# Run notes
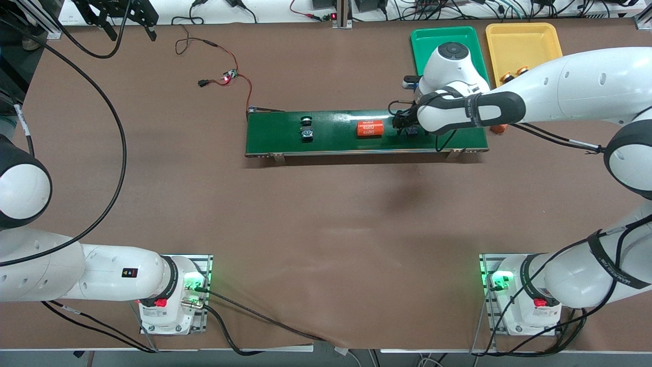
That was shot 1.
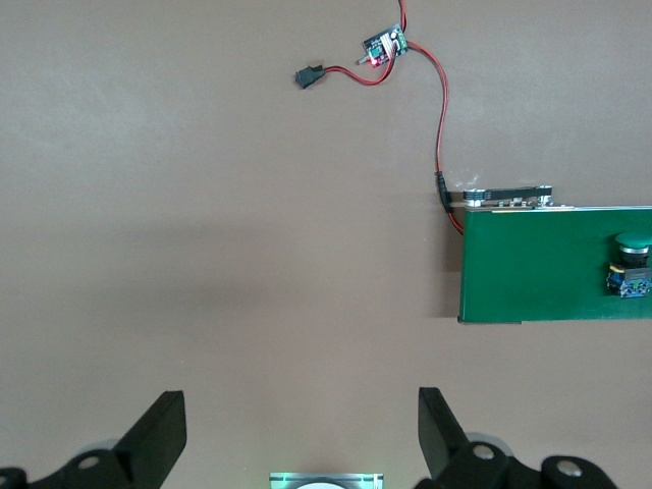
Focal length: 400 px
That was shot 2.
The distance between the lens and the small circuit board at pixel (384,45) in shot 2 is 506 millimetres.
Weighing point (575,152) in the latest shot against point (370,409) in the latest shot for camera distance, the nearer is point (575,152) in the latest shot.
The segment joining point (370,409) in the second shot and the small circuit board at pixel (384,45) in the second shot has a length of 542 millimetres.
